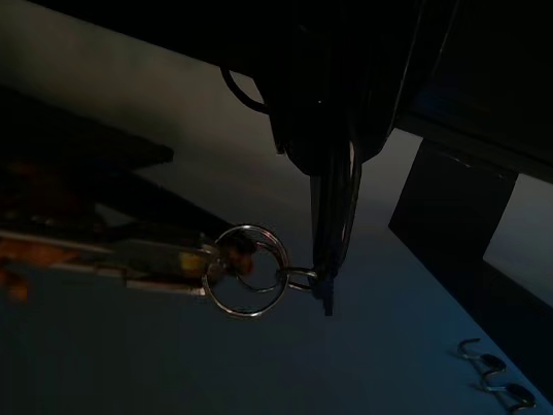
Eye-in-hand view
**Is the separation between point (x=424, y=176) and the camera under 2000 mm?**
Yes.

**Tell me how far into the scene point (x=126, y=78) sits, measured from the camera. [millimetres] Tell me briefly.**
The z-distance from the camera to point (x=126, y=78) is 899 mm.

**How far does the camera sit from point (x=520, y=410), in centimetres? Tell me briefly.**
The range from the camera to point (x=520, y=410) is 29.0 cm.

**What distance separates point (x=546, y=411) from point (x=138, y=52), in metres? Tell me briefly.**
Point (x=138, y=52) lies at a distance from point (x=546, y=411) of about 0.914 m.

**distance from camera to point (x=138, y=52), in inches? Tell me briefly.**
In this image, the depth of point (x=138, y=52) is roughly 34.9 in.

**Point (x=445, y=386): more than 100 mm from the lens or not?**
Yes.

